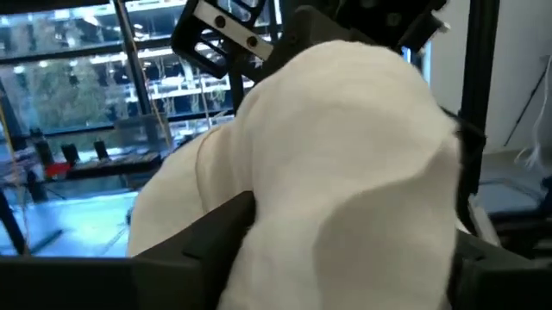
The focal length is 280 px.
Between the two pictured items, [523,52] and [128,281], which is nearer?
[128,281]

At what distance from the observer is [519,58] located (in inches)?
90.88

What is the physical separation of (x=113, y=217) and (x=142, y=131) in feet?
3.245

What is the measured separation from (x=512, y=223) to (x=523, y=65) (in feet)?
8.241

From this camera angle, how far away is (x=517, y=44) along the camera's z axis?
2.272 meters

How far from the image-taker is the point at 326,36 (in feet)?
0.419

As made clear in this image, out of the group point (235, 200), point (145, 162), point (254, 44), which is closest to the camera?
point (235, 200)

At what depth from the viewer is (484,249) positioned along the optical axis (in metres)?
0.061

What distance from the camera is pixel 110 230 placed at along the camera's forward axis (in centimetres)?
258.5

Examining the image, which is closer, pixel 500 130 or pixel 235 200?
pixel 235 200

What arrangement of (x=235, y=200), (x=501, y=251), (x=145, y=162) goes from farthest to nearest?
(x=145, y=162) > (x=235, y=200) > (x=501, y=251)

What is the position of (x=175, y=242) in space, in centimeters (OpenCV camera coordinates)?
(-2.5, 2.0, 6.7)

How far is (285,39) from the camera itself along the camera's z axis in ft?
0.430

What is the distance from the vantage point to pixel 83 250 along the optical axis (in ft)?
7.664

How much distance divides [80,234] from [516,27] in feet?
13.621

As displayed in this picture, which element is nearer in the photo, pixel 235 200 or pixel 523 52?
pixel 235 200

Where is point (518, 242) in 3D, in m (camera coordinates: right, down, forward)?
(0.513, 0.182, 0.590)

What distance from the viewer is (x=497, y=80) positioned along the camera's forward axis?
2.361 m

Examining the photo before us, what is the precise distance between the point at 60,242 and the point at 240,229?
3161 mm

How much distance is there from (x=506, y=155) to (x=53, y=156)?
3.988m

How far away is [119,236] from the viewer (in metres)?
2.473

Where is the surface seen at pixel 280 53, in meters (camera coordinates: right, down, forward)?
(0.001, -0.049, 0.132)

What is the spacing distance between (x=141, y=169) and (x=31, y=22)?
2.290 meters
